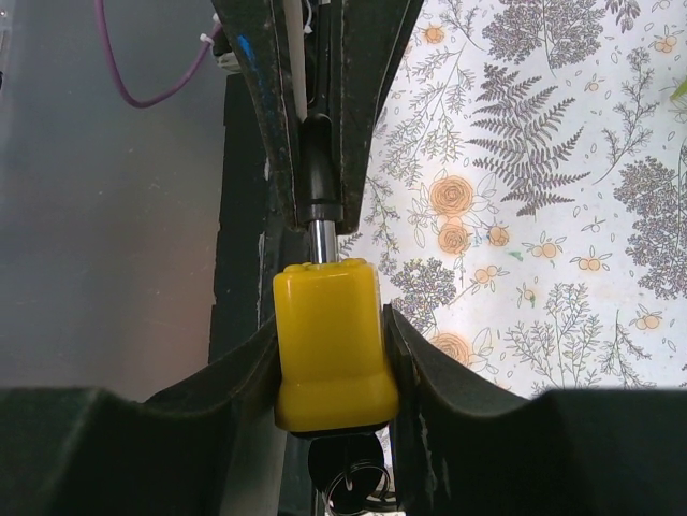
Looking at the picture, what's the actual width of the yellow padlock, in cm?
2.3cm
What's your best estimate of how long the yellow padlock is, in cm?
3.5cm
